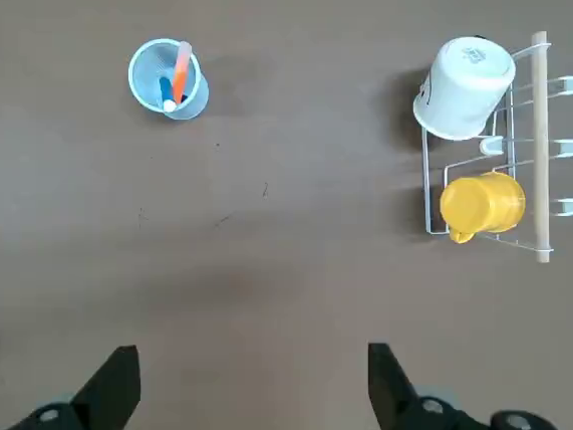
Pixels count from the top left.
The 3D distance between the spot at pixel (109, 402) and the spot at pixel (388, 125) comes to 21.5 inches.
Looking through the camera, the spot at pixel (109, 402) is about 4.6 inches away.
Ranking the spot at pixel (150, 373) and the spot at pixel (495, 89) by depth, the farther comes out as the spot at pixel (150, 373).
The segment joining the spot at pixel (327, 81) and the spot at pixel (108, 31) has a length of 13.1 inches.
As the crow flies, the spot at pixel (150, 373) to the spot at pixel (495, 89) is 24.8 inches.
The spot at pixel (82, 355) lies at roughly 24.4 inches from the camera.
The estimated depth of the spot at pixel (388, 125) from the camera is 23.0 inches.
